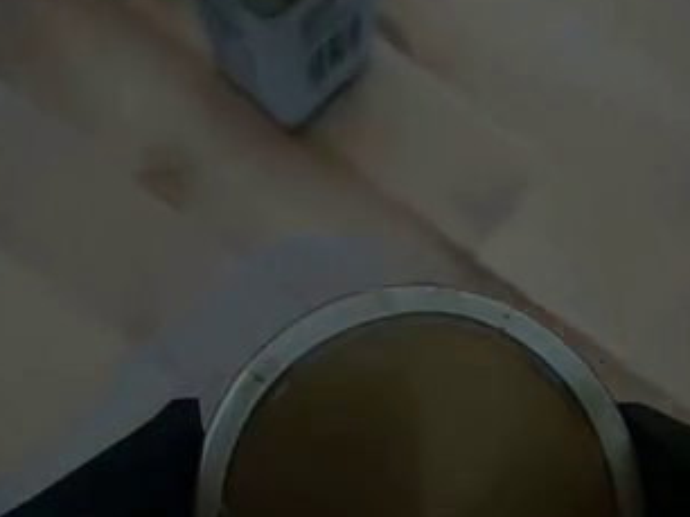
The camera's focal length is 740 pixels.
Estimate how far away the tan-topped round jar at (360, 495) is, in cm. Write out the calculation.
Real span ≈ 5.6 cm
Edge pixels: (197, 495), (639, 495)
Span in the image = 639 − 197 = 442 px
Depth = focal length × real span ÷ span in the image = 740 × 5.6 ÷ 442 = 9.4 cm
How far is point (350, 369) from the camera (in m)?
0.094
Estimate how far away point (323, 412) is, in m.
0.093
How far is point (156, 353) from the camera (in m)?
0.241
